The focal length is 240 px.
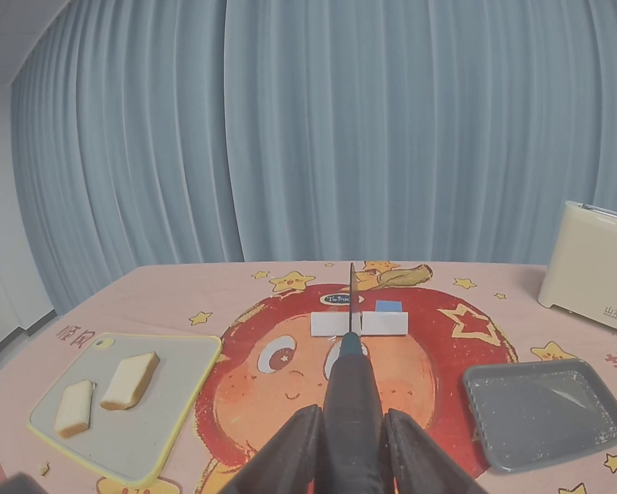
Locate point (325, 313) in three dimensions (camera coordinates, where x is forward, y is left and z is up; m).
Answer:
(0.276, -0.019, -0.078)

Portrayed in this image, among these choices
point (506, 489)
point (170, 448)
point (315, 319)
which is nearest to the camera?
point (506, 489)

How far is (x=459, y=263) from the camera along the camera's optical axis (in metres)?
0.432

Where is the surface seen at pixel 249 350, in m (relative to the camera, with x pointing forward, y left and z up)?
(0.270, 0.073, -0.120)

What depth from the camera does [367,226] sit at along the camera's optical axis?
96.6 centimetres

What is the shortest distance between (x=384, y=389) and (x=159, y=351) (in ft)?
0.937

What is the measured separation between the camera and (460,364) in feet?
0.637

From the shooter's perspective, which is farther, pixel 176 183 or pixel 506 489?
pixel 176 183

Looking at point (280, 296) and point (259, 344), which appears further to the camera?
point (280, 296)

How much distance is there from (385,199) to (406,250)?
231mm

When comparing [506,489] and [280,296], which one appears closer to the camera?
[506,489]

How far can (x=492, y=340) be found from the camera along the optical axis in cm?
21.4

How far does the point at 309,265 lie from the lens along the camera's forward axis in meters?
0.507

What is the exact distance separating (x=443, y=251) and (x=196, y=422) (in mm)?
1000

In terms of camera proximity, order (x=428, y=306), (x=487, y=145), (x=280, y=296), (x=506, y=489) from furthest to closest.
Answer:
(x=487, y=145) → (x=280, y=296) → (x=428, y=306) → (x=506, y=489)

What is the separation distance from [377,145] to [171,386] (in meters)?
0.918

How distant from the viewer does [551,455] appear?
0.075m

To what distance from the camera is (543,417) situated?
4.18 inches

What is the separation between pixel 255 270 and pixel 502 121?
3.253ft

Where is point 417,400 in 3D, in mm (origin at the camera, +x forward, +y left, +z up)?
(168, -93, -133)

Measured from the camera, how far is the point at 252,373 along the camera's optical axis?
0.765 feet

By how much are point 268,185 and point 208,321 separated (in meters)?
0.775

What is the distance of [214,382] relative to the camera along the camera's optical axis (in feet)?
0.740
